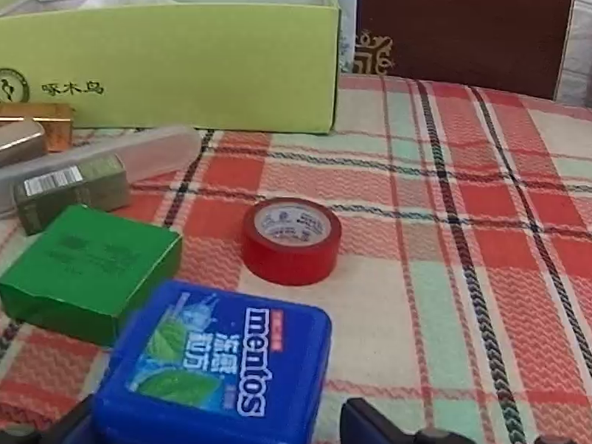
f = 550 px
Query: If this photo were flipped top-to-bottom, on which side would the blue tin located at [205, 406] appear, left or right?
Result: left
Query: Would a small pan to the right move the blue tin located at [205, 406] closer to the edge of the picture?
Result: yes
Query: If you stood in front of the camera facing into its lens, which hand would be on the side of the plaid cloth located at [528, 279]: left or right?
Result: left
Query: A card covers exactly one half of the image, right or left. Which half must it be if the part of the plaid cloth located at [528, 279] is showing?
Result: left
